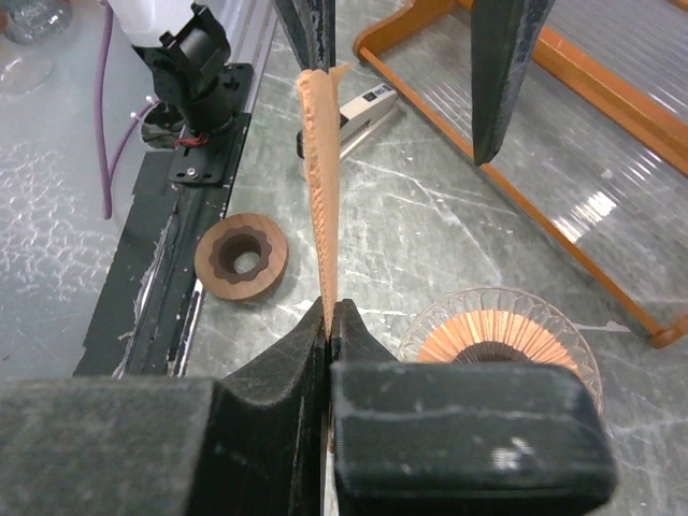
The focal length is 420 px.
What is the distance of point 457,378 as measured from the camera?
34 mm

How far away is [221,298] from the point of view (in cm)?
43.1

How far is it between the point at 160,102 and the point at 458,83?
40.1 cm

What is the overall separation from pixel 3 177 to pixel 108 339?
0.30m

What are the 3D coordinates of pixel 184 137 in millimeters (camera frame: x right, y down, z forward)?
(-216, -152, 542)

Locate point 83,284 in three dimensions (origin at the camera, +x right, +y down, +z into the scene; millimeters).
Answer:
(-305, 33, 475)

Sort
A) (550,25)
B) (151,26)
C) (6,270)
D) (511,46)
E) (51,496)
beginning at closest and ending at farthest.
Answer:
(51,496) → (511,46) → (151,26) → (6,270) → (550,25)

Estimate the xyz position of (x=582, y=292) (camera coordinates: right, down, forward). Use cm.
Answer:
(23.1, 3.8, 42.2)

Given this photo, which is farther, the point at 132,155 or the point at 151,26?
the point at 132,155

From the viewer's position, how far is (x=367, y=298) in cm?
44.0

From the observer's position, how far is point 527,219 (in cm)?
46.0

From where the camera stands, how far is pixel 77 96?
1.987ft

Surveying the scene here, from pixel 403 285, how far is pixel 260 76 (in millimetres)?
364

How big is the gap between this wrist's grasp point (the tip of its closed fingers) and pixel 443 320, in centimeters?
27.9

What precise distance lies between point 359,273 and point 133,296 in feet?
0.82

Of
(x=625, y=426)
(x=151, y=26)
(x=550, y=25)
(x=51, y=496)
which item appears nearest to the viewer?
(x=51, y=496)

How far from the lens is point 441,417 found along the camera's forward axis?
0.03 m

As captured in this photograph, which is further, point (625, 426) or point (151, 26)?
point (151, 26)

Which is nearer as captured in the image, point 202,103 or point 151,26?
point 151,26

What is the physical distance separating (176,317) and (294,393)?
0.42 m

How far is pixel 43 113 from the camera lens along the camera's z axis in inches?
23.50

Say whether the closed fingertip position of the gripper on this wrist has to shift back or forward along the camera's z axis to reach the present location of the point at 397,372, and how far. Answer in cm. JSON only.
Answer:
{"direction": "back", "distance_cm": 11.5}

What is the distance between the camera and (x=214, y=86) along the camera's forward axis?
509mm

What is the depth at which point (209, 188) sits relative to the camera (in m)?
0.51

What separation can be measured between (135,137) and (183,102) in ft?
0.42

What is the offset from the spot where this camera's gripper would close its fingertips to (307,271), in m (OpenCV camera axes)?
(-0.045, 0.001, 0.310)

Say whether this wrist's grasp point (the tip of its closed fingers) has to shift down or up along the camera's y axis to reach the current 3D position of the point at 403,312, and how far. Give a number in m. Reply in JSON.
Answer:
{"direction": "down", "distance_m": 0.041}
